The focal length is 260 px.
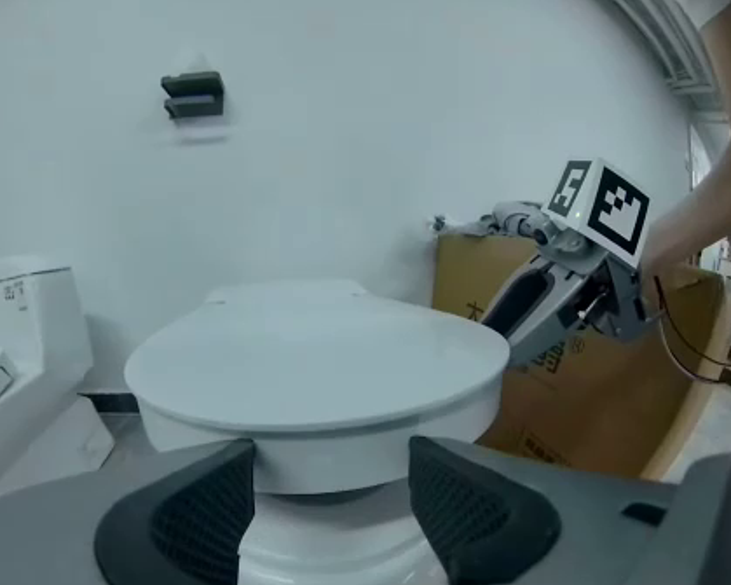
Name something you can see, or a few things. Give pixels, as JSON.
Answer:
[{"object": "lid", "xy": [318, 360]}, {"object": "bowl", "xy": [325, 472]}]

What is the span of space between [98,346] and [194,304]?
435 mm

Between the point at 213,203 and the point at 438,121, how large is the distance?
0.815 m

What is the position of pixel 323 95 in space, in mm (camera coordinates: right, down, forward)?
(-117, -632, 733)

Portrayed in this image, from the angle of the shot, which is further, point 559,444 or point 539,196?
point 539,196

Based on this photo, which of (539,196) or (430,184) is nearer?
(430,184)

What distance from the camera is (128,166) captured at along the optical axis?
0.589 metres

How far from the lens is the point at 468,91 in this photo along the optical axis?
86.7 centimetres

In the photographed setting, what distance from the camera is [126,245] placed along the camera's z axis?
63.7 centimetres

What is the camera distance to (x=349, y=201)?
2.754ft

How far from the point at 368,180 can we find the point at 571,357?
0.743 m

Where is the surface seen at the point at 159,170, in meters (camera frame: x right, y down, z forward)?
(-0.614, -0.391, 0.629)

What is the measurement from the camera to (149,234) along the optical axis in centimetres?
65.9

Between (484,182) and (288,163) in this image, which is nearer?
(288,163)

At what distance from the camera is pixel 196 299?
74.9 cm

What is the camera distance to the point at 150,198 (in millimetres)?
638

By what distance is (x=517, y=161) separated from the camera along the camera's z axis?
39.38 inches

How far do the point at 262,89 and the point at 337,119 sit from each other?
25.3 cm
